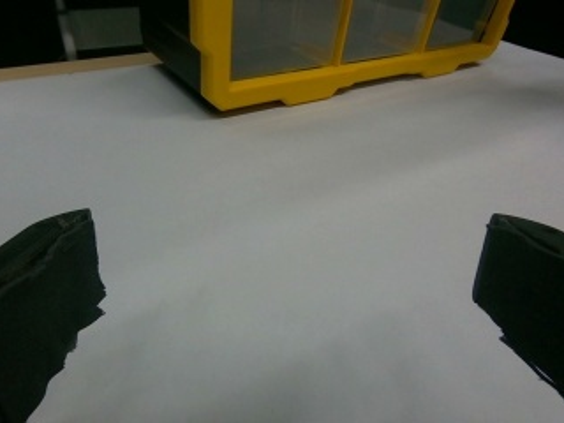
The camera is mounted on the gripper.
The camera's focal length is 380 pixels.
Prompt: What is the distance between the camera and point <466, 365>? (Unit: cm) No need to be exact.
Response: I'd estimate 16 cm.

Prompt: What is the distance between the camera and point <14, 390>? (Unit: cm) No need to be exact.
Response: I'd estimate 6 cm.

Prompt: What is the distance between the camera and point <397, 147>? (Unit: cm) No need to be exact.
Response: I'd estimate 31 cm.

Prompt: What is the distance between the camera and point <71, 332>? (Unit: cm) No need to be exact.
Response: I'd estimate 7 cm.

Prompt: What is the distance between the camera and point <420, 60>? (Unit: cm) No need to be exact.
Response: I'd estimate 42 cm.

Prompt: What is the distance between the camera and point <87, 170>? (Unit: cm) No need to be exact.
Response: I'd estimate 23 cm.

